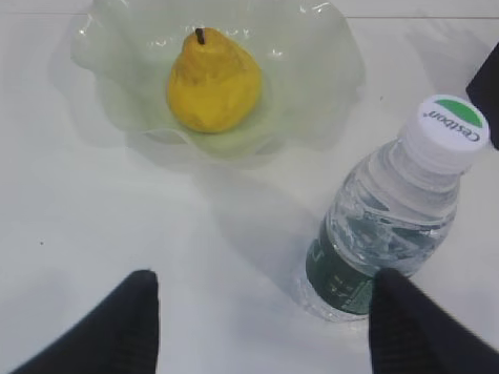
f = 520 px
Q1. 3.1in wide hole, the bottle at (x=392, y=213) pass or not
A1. Yes

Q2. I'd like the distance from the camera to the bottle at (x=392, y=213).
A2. 9.5in

